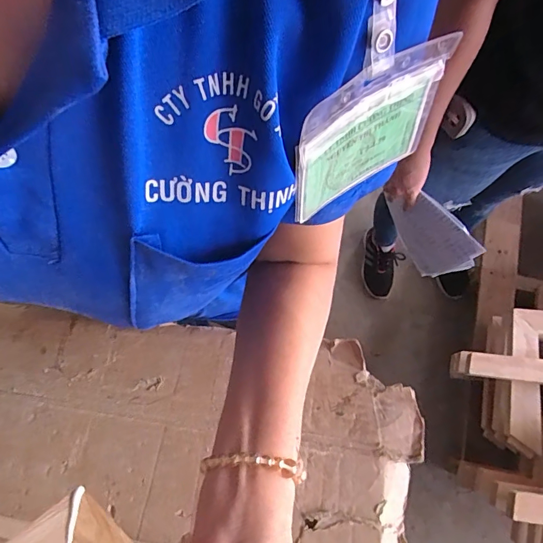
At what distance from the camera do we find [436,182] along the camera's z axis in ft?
2.275

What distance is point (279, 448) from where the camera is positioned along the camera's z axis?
9.89 inches

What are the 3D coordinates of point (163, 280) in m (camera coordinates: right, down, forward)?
(-0.058, 0.005, 0.223)

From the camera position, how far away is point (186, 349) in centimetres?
46.9

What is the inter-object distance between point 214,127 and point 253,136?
1.8 centimetres

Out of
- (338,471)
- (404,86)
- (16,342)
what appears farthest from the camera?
(16,342)

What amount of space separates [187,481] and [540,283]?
112.2 cm

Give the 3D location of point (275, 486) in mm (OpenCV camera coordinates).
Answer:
(2, 123, 237)

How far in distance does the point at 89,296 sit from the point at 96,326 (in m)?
0.267

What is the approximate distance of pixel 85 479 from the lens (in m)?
0.424

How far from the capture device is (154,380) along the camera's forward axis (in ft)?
1.495

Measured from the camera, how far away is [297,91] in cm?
17.8

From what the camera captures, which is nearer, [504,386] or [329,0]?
[329,0]

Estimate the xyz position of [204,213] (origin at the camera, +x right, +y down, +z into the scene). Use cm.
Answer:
(-3.5, -3.0, 21.4)

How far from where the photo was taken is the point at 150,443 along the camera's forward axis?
1.427 ft

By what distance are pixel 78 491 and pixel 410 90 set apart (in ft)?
0.925

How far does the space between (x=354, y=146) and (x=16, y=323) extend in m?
0.455

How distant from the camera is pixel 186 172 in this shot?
198 millimetres

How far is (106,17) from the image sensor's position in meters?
0.133

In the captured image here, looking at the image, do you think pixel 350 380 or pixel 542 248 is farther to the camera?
pixel 542 248

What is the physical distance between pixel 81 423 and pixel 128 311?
27.3 centimetres

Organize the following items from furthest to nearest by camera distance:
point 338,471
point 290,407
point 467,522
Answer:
point 467,522
point 338,471
point 290,407
